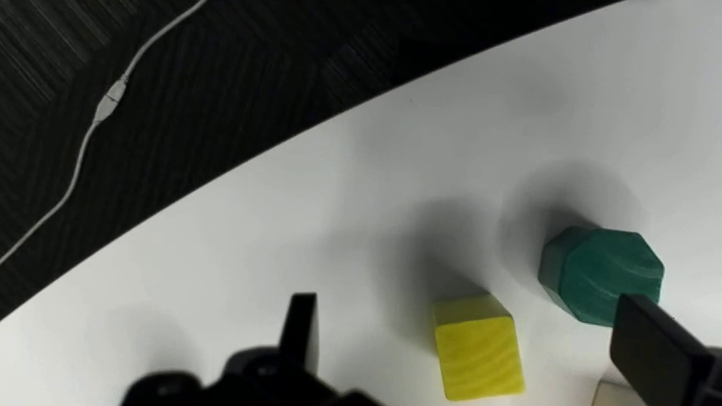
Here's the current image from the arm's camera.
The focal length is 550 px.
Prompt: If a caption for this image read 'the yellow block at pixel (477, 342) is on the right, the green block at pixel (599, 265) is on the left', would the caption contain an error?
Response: yes

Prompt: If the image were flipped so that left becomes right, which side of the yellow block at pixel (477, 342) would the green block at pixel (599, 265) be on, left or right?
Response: left

